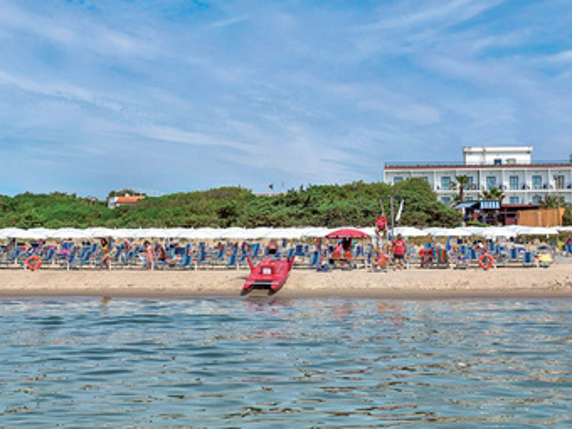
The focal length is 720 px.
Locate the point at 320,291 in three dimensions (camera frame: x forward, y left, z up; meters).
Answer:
(19.66, -0.95, -2.11)

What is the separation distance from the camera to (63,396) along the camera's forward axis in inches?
326

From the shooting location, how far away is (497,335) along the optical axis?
1188 centimetres

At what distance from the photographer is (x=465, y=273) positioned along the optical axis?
21.2 meters

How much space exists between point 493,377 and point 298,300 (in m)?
10.2

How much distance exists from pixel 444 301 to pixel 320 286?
4.02m

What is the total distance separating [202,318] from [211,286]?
5.71 meters

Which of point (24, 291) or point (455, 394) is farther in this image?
point (24, 291)

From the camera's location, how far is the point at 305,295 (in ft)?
63.5

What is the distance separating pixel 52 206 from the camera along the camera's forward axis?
54.7m

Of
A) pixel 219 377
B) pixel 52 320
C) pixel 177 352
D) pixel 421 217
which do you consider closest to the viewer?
pixel 219 377

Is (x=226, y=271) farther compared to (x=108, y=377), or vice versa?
(x=226, y=271)

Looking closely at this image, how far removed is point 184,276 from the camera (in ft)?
72.2

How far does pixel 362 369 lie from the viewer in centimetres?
937

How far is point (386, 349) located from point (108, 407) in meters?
4.60

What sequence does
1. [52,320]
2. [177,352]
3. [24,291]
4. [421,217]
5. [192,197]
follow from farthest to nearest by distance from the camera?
[192,197] → [421,217] → [24,291] → [52,320] → [177,352]

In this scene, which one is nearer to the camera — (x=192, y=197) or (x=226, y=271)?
(x=226, y=271)

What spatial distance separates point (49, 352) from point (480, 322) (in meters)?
7.66

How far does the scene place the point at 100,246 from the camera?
27960 millimetres

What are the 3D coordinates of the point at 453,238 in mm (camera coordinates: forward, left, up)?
(39046, -9201, -1296)

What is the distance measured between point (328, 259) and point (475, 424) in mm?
17249

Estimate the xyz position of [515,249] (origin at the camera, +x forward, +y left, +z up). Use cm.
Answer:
(2453, -798, -123)

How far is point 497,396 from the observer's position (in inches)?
302
